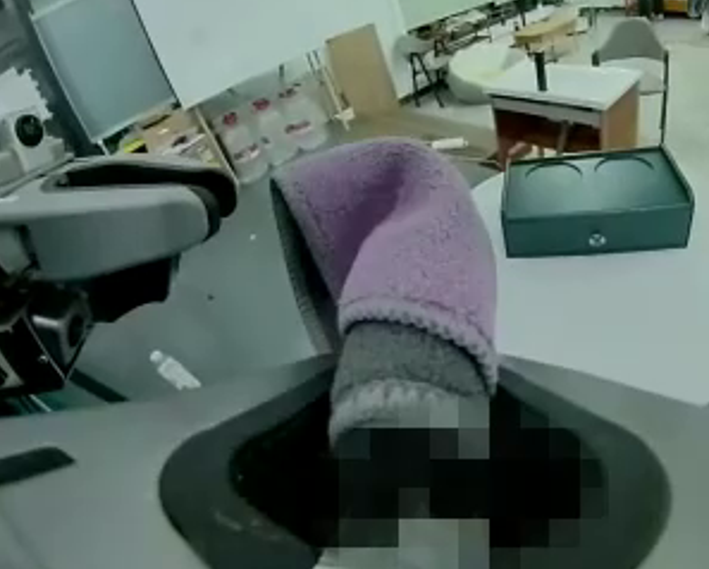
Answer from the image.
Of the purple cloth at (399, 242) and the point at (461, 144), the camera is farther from the point at (461, 144).
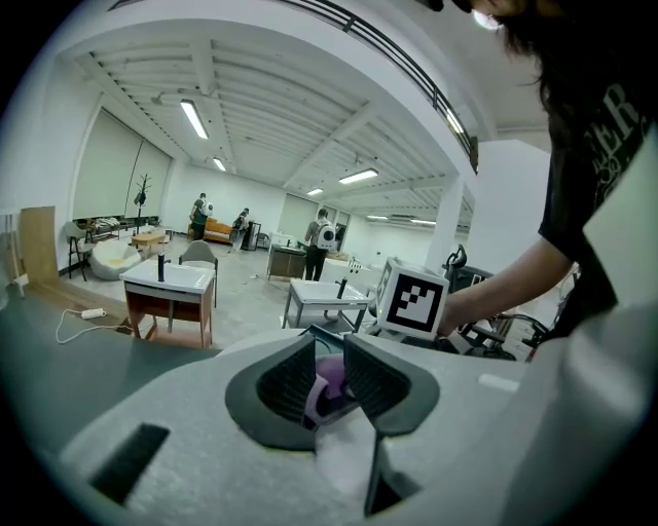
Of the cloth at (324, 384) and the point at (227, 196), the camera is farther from the point at (227, 196).
